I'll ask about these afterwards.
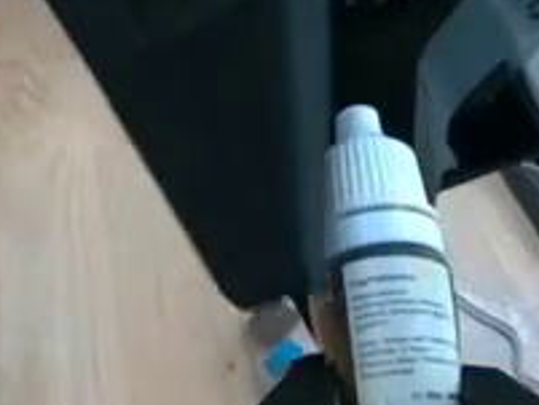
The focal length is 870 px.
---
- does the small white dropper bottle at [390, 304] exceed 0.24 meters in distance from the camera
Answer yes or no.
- No
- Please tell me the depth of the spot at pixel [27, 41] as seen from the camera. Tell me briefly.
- Estimated at 0.456 meters.
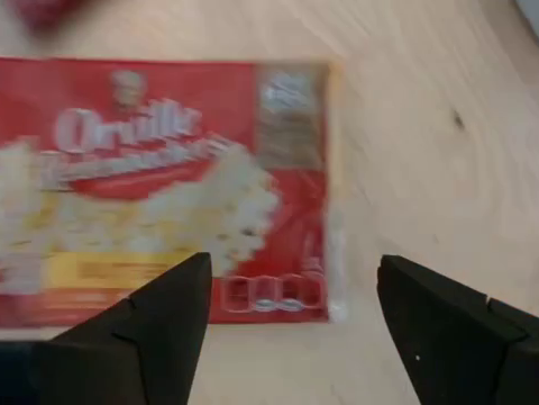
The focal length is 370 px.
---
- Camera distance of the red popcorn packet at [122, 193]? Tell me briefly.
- About 0.129 meters from the camera.
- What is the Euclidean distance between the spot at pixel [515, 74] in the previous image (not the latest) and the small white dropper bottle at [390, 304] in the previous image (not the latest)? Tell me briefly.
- Somewhere around 0.084 meters.
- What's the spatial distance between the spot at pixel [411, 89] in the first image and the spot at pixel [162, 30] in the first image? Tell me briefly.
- Straight line: 0.051 meters.
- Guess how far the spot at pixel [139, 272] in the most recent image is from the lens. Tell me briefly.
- It's 0.129 meters away.
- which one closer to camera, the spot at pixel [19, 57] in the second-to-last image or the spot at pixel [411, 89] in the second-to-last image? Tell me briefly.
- The spot at pixel [411, 89] in the second-to-last image is closer to the camera.
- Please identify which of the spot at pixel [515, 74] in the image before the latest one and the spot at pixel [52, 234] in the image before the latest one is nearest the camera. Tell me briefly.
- I'd say the spot at pixel [515, 74] in the image before the latest one.
